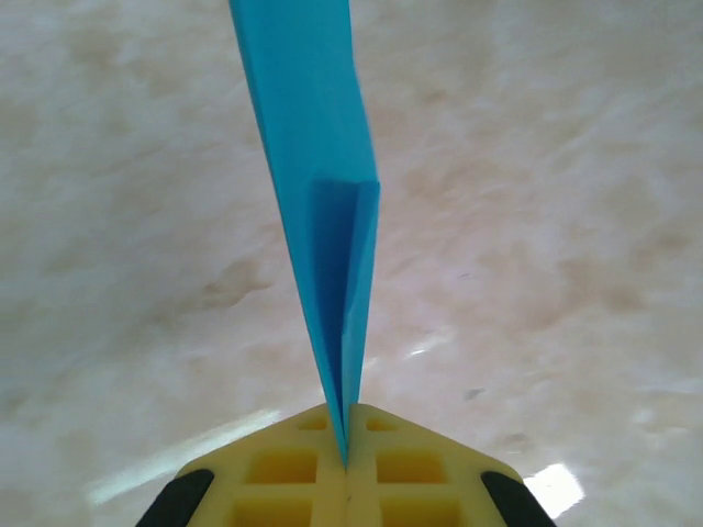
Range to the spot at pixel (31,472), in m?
0.247
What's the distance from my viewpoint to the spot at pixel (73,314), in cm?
27.2
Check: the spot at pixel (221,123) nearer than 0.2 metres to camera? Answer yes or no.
no
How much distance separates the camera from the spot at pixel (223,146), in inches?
12.4
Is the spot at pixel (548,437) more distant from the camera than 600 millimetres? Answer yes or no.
no
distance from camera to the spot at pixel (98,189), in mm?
296
